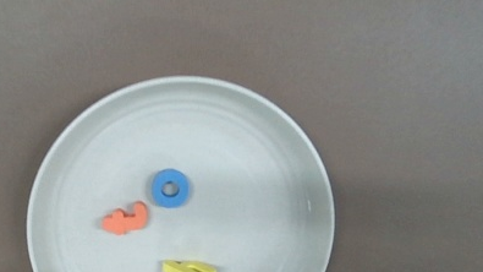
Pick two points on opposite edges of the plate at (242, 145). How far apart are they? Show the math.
Actual span ≈ 19.8 cm
Edges: (26, 224), (334, 224)
Span in pixels = 334 − 26 = 308 px
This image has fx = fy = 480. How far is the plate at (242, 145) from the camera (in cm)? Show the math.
Depth = focal length × actual span ÷ span in pixels = 480 × 19.8 ÷ 308 = 30.9 cm
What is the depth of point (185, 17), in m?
0.29
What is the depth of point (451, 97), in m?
0.32
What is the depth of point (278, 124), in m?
0.29
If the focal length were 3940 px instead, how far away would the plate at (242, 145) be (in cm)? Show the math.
Depth = focal length × actual span ÷ span in pixels = 3940 × 19.8 ÷ 308 = 253.3 cm
